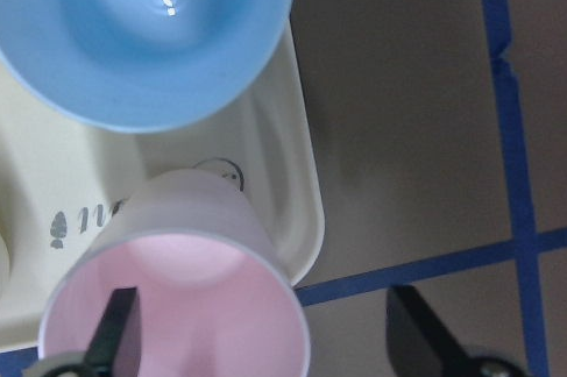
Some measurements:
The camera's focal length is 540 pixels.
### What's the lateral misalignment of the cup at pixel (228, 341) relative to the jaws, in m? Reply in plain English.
It's 0.009m to the left.

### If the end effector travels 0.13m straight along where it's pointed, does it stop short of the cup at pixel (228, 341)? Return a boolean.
false

